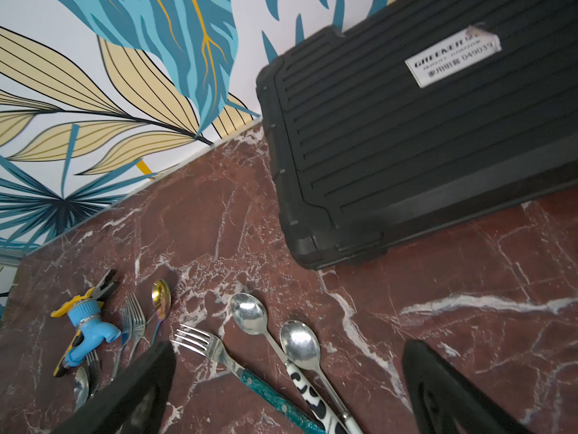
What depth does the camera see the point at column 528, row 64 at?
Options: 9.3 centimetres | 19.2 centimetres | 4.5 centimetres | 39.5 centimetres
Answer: 19.2 centimetres
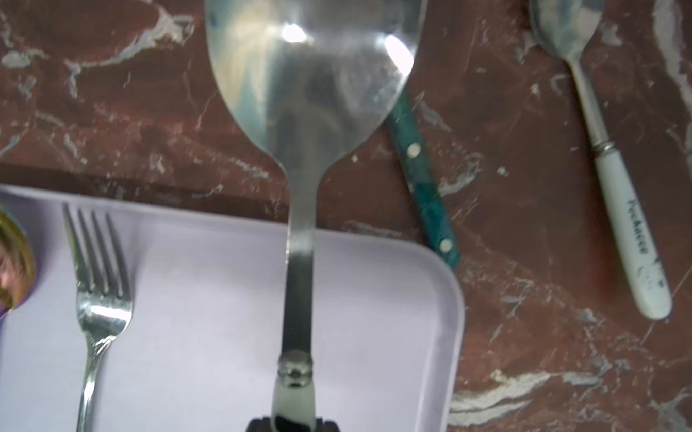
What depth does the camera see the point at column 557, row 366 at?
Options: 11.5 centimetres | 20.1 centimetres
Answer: 20.1 centimetres
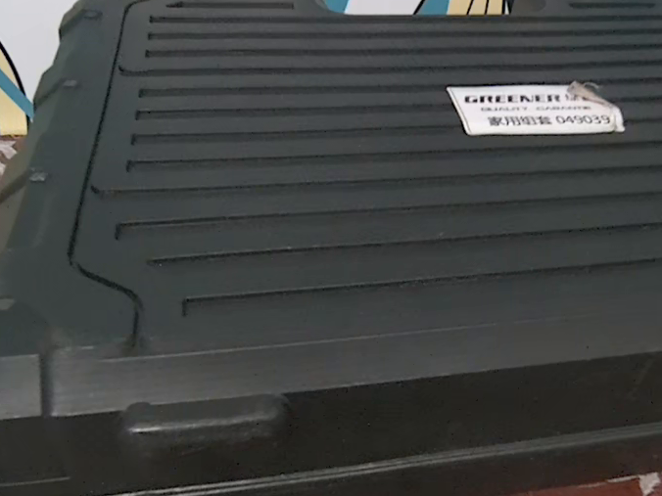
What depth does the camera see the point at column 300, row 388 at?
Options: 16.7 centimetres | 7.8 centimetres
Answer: 16.7 centimetres
